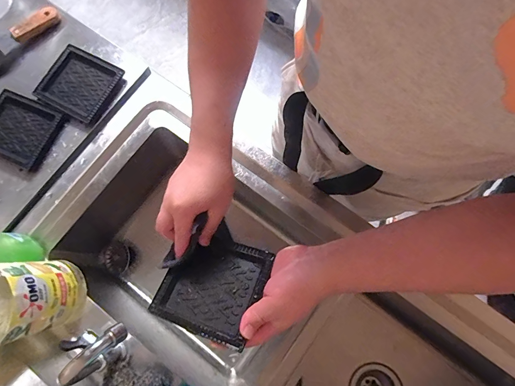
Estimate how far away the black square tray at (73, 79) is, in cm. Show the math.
Edges: (51, 67), (111, 101)
Actual size ≈ 13.8 cm
Apparent size = √((111 - 51)² + (101 - 67)²) = 69 px
Focal length ≈ 320 px
Depth = focal length × actual size / apparent size = 320 × 13.8 / 69 = 64.0 cm
